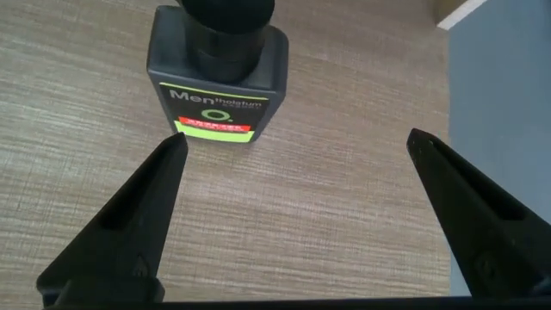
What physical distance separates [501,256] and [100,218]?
0.105 metres

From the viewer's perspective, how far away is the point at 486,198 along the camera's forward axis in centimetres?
8.2

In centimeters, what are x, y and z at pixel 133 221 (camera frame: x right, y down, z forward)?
(-3.9, 1.8, 7.5)

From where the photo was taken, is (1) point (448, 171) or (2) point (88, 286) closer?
(2) point (88, 286)

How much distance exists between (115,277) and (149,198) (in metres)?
0.027

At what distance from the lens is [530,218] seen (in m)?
0.073

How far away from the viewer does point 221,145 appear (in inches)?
8.06

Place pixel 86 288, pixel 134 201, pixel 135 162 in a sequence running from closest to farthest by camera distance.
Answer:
pixel 86 288 → pixel 134 201 → pixel 135 162

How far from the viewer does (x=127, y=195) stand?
0.271ft

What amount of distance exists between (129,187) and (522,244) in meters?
0.106

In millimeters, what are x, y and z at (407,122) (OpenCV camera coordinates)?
(122, -30, 257)

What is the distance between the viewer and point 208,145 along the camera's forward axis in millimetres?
202

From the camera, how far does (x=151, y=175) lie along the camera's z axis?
92 millimetres

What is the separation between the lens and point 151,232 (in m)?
0.084

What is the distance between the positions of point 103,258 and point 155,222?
23 millimetres

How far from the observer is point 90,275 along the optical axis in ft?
0.201

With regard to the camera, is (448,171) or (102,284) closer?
(102,284)

